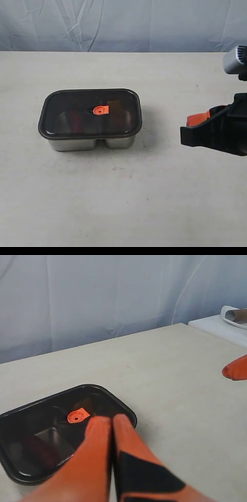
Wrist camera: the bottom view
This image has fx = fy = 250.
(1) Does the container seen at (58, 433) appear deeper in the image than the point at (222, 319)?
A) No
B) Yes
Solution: A
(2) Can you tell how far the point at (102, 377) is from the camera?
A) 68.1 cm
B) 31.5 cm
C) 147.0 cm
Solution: A
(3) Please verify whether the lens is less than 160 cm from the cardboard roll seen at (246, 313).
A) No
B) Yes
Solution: B
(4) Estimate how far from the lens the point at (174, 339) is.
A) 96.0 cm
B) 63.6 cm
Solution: A
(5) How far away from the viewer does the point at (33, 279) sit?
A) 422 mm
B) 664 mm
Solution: B
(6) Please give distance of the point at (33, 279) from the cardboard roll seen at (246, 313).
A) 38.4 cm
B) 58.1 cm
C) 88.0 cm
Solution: C
